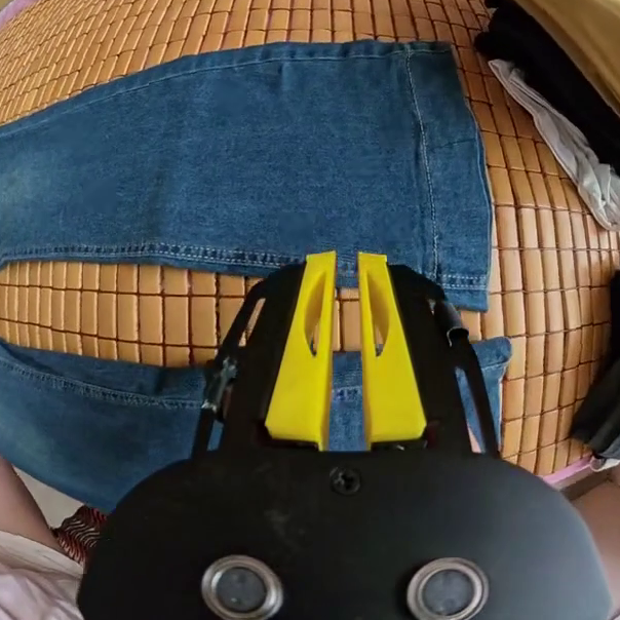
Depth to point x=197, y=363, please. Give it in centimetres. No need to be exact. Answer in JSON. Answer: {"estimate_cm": 22}
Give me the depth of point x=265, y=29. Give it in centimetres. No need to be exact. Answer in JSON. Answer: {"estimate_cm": 20}
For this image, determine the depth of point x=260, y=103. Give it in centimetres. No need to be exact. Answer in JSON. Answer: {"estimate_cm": 20}
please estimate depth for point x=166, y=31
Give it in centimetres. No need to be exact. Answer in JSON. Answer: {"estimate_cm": 20}
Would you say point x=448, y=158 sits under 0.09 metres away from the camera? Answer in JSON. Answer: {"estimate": false}
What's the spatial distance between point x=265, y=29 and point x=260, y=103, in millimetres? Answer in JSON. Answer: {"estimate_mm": 108}
